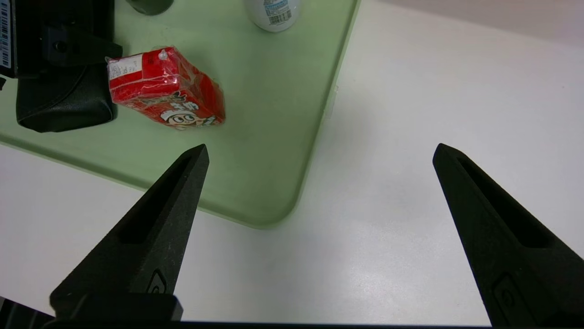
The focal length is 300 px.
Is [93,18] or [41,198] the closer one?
[93,18]

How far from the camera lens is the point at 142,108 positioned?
20.8 cm

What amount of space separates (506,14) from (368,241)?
0.761ft

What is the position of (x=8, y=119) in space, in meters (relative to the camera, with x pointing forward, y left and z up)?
(0.290, 0.282, 0.046)

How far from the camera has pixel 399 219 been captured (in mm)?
255

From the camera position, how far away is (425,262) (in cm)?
25.2

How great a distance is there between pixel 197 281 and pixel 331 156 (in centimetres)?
16.5

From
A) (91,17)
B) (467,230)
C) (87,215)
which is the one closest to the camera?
(467,230)

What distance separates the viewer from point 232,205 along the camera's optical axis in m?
0.268

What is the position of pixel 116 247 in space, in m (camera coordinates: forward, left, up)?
(0.070, 0.043, -0.019)

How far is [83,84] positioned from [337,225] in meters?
0.253

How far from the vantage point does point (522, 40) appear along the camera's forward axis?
254 millimetres

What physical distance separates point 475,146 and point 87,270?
27.9 centimetres

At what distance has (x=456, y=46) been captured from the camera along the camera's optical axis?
10.19 inches

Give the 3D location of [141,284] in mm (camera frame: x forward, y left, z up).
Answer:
(66, 34, -26)

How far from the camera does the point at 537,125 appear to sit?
0.819 feet

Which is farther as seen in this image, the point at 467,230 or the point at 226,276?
the point at 226,276

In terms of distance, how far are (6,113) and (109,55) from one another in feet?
0.449

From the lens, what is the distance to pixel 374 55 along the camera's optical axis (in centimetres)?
26.4

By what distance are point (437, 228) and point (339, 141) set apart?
4.42 inches

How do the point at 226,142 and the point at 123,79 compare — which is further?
the point at 226,142

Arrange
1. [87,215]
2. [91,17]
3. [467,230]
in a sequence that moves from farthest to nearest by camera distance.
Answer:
[87,215] > [91,17] > [467,230]

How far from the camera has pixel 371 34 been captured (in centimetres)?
26.6
